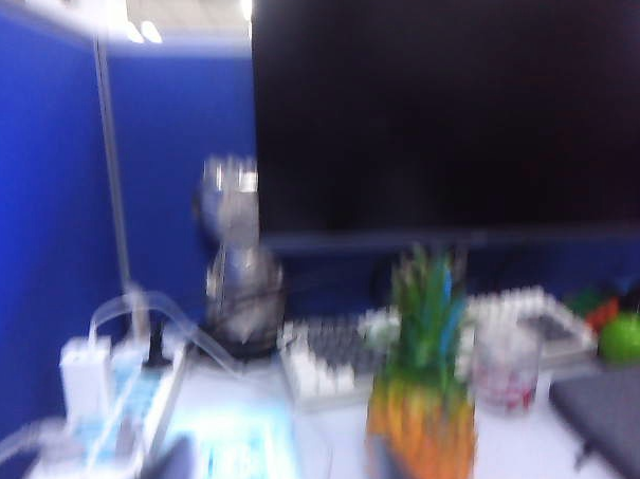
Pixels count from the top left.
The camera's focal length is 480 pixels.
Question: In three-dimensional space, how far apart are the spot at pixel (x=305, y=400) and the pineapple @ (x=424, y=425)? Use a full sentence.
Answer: Between the spot at pixel (x=305, y=400) and the pineapple @ (x=424, y=425), the distance is 21.5 cm.

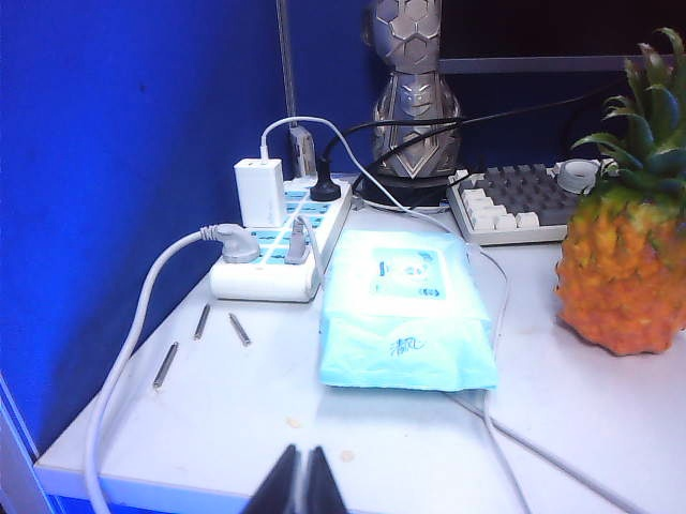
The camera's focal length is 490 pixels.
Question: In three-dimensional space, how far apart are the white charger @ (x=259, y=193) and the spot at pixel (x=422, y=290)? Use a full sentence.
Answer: Between the white charger @ (x=259, y=193) and the spot at pixel (x=422, y=290), the distance is 22.6 cm.

